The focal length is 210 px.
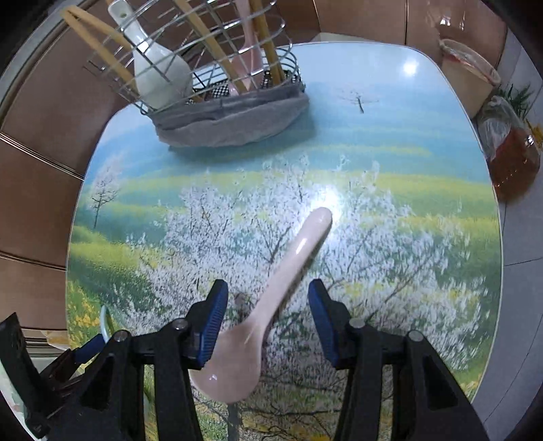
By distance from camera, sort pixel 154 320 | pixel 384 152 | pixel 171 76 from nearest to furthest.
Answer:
1. pixel 171 76
2. pixel 384 152
3. pixel 154 320

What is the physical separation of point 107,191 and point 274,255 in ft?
0.876

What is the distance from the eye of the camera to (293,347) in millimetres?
120

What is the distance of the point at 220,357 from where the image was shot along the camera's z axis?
0.370 feet

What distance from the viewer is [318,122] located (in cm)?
15.0

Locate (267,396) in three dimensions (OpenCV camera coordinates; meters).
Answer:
(-0.001, 0.121, 0.115)

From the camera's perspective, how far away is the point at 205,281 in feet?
0.490

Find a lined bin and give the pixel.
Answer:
(468, 78)

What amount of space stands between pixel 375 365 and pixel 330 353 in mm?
21

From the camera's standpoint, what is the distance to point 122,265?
18.6 centimetres

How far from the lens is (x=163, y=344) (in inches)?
2.38

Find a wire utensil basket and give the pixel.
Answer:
(223, 98)

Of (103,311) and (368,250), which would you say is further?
(103,311)

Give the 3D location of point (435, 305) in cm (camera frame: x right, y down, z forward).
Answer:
(10.8, 5.0, 9.6)

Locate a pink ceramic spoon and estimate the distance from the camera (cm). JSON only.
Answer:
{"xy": [281, 288], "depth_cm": 12.2}

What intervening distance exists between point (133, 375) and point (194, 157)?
7.11 inches

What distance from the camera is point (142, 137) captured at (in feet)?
0.750

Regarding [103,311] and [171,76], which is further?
[103,311]

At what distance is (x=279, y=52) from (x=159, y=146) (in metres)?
0.188

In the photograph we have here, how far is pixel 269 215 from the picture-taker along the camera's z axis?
0.145 meters

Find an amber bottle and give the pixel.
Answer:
[512, 163]
